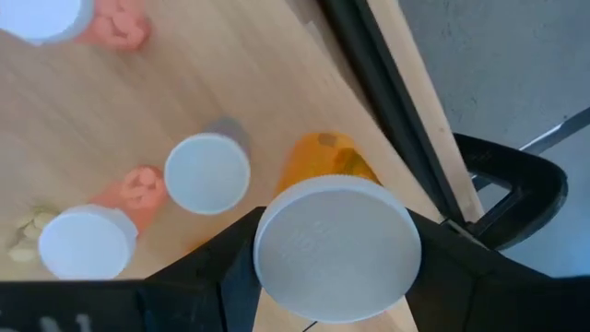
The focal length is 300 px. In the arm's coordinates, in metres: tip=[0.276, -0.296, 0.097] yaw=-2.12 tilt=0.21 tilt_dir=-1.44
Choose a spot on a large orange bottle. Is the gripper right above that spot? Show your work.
Large orange bottle: pixel (324, 199)
Where the gripper would land: (326, 218)
Error right in the image ≈ -0.008 m
Error up in the image ≈ 0.017 m
Image right, in the arm's axes = (cos(yaw), sin(yaw)) = (cos(-2.12), sin(-2.12)) = (-0.522, -0.853)
Image up, in the arm's axes = (-sin(yaw), cos(yaw)) = (0.853, -0.522)
Move = error right × image right + error up × image up = -0.008 × (-0.522, -0.853) + 0.017 × (0.853, -0.522) = (0.019, -0.002) m
Target = tip + move = (0.276, -0.296) + (0.019, -0.002) = (0.295, -0.298) m
Length of the move = √(0.019² + (-0.002)²) = 0.019 m
Lined up (within 0.02 m)? 0.019 < 0.02, so yes
